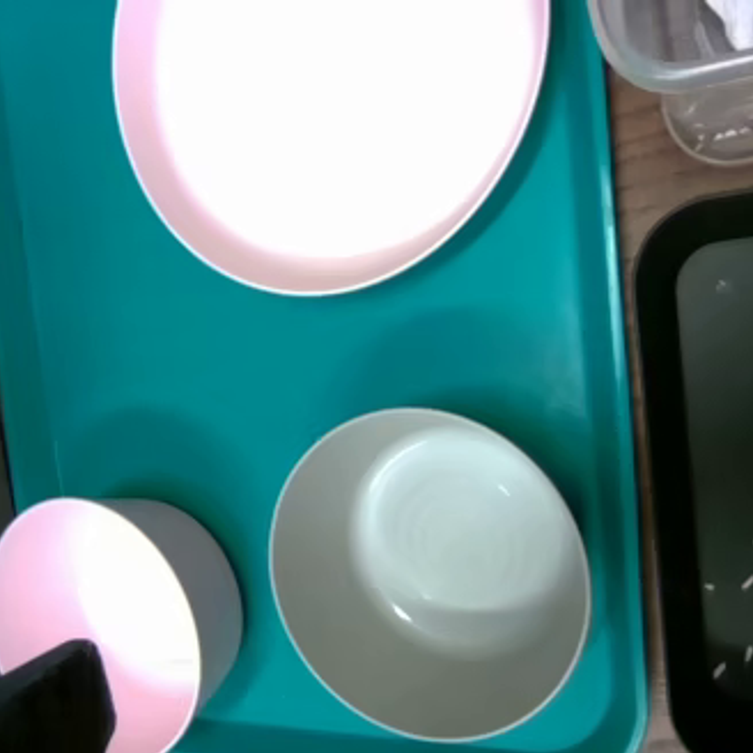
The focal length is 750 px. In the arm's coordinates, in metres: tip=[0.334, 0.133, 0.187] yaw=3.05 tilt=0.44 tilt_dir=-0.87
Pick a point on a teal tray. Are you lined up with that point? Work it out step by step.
Teal tray: pixel (180, 377)
Going straight down, the gripper lands at: (627, 448)
Offset right in the image ≈ -0.206 m
Offset up in the image ≈ 0.018 m
Image right, in the arm's axes = (cos(yaw), sin(yaw)) = (cos(3.05), sin(3.05)) = (-0.996, 0.091)
Image up, in the arm's axes = (-sin(yaw), cos(yaw)) = (-0.091, -0.996)
Move = offset right × image right + offset up × image up = -0.206 × (-0.996, 0.091) + 0.018 × (-0.091, -0.996) = (0.204, -0.037) m
Goal = tip + move = (0.334, 0.133) + (0.204, -0.037) = (0.538, 0.096) m
Length of the move = √(0.204² + (-0.037)²) = 0.207 m
Lined up (within 0.02 m)? 0.207 ≥ 0.02, so no
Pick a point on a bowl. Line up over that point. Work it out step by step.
Bowl: pixel (430, 577)
Going straight down, the gripper lands at: (627, 448)
Offset right in the image ≈ -0.079 m
Offset up in the image ≈ -0.059 m
Image right, in the arm's axes = (cos(yaw), sin(yaw)) = (cos(3.05), sin(3.05)) = (-0.996, 0.091)
Image up, in the arm's axes = (-sin(yaw), cos(yaw)) = (-0.091, -0.996)
Move = offset right × image right + offset up × image up = -0.079 × (-0.996, 0.091) + (-0.059) × (-0.091, -0.996) = (0.084, 0.052) m
Goal = tip + move = (0.334, 0.133) + (0.084, 0.052) = (0.418, 0.185) m
Length of the move = √(0.084² + 0.052²) = 0.099 m
Lined up before moving (within 0.02 m)? 0.099 ≥ 0.02, so no
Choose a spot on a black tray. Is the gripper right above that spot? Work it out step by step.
Black tray: pixel (735, 329)
Going straight down, the gripper lands at: (627, 448)
Offset right in the image ≈ 0.035 m
Offset up in the image ≈ 0.042 m
Image right, in the arm's axes = (cos(yaw), sin(yaw)) = (cos(3.05), sin(3.05)) = (-0.996, 0.091)
Image up, in the arm's axes = (-sin(yaw), cos(yaw)) = (-0.091, -0.996)
Move = offset right × image right + offset up × image up = 0.035 × (-0.996, 0.091) + 0.042 × (-0.091, -0.996) = (-0.039, -0.039) m
Goal = tip + move = (0.334, 0.133) + (-0.039, -0.039) = (0.295, 0.094) m
Length of the move = √((-0.039)² + (-0.039)²) = 0.055 m
Lined up (within 0.02 m)? 0.055 ≥ 0.02, so no
